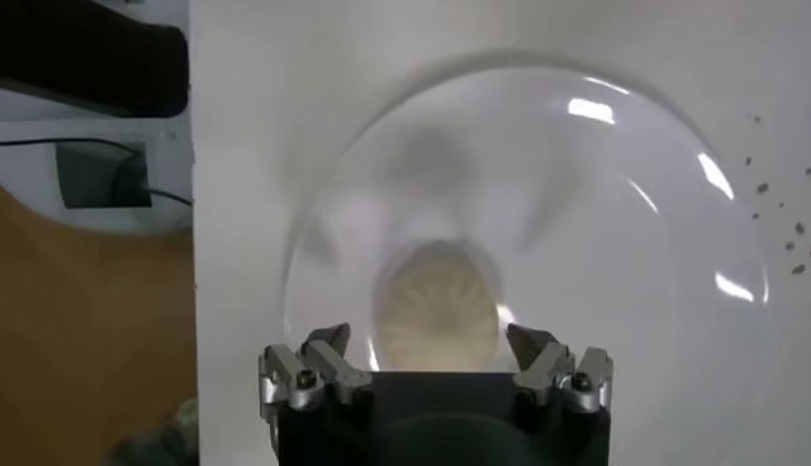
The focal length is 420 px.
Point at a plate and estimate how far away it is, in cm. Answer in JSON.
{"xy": [530, 165], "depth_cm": 28.2}
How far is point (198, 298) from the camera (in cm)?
28.0
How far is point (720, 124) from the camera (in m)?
0.29
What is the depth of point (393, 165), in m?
0.27
